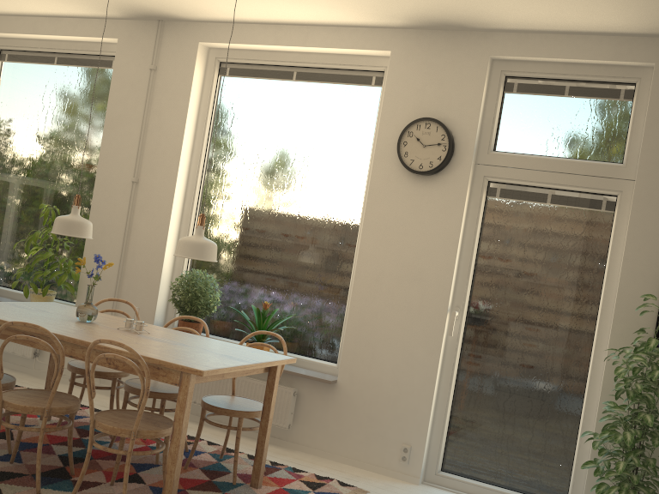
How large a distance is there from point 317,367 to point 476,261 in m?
1.35

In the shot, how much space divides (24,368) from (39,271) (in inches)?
33.9

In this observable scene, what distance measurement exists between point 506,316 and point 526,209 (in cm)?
68

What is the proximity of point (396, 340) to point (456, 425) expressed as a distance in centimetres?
66

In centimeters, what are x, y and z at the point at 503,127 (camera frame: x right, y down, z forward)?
(111, -76, 482)

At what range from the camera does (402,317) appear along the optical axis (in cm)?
490

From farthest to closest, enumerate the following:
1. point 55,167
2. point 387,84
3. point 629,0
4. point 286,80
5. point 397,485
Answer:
point 55,167 → point 286,80 → point 387,84 → point 397,485 → point 629,0

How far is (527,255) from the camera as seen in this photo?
15.4 feet

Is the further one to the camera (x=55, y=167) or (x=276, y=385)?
(x=55, y=167)

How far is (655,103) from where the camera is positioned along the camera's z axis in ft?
14.2

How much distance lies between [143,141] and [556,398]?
3545 millimetres

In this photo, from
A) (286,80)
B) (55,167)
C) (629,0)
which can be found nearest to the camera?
(629,0)

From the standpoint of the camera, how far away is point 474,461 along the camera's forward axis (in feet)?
15.6

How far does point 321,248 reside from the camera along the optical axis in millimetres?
5379

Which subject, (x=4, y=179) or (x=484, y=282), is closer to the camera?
(x=484, y=282)

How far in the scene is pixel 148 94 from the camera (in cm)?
591

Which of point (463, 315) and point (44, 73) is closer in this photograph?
point (463, 315)

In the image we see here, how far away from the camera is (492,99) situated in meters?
4.83

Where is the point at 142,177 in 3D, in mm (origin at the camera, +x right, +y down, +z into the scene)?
(-1429, -527, 5876)

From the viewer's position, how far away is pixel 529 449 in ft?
15.1

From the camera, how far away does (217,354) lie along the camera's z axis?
12.9 feet

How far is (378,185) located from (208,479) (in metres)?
2.13

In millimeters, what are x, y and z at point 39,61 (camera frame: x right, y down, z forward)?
(-2491, -1595, 6657)
